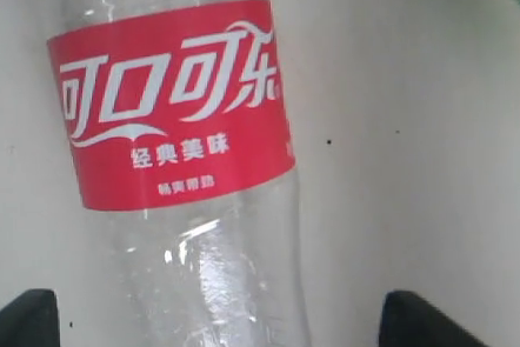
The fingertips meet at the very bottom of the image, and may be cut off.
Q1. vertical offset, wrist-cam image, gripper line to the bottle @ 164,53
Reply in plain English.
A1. You need 2.1 in up.

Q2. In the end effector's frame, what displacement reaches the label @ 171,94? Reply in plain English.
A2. 0.5 in to the left, 1.7 in up and 1.3 in forward to get there.

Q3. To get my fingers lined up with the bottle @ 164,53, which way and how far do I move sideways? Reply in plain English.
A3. Maybe 0.5 in to the left.

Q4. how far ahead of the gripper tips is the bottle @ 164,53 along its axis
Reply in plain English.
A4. Roughly 1.4 in ahead of the tips.

